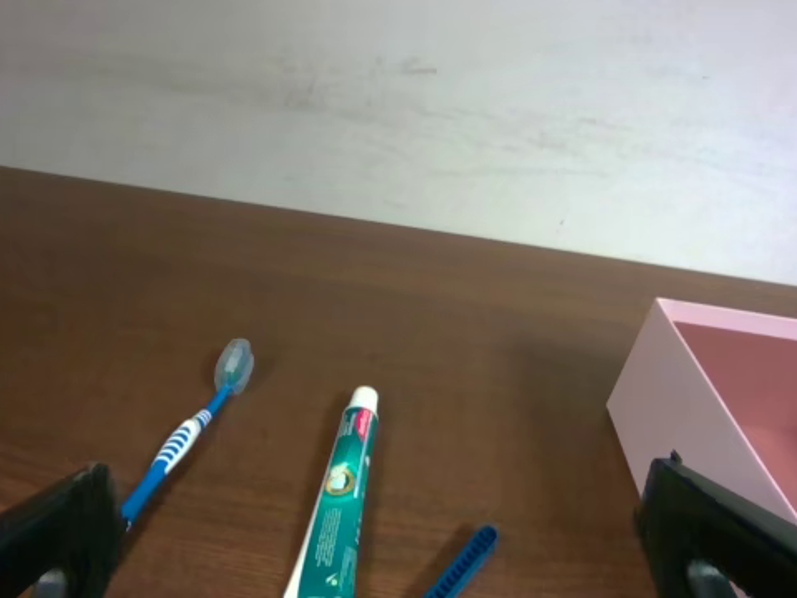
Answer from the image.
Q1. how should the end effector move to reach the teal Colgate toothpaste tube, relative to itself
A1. 27 millimeters to the left / 145 millimeters down / 96 millimeters forward

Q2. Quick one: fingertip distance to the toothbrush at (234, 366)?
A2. ~271 millimeters

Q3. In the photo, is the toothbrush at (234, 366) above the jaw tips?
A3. yes

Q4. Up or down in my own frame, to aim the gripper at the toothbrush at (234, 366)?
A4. down

